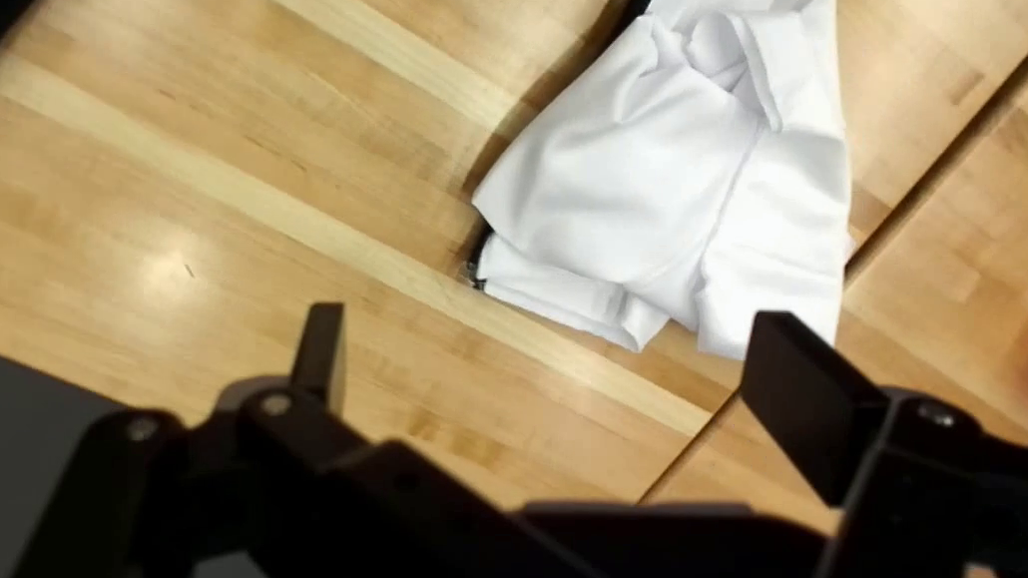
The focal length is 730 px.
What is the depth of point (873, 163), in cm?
53.5
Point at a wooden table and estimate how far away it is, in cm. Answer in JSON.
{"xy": [256, 146], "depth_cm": 47.0}
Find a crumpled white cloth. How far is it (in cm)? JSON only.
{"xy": [655, 178], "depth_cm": 47.0}
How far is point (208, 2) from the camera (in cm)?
43.1
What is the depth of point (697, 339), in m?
0.535
